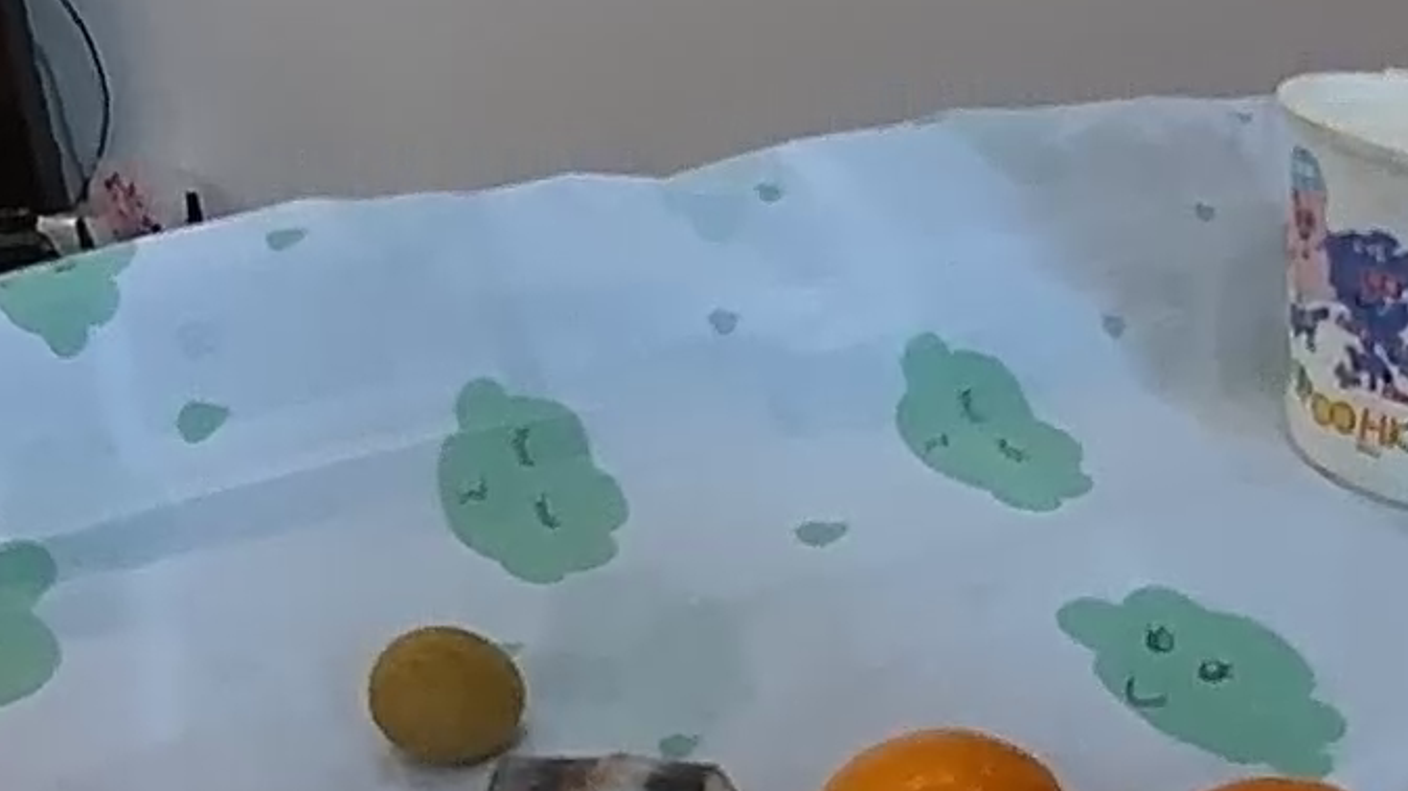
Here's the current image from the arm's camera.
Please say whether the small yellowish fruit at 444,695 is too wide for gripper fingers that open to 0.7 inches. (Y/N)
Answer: Y.
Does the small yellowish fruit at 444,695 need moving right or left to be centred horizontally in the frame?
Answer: Right.
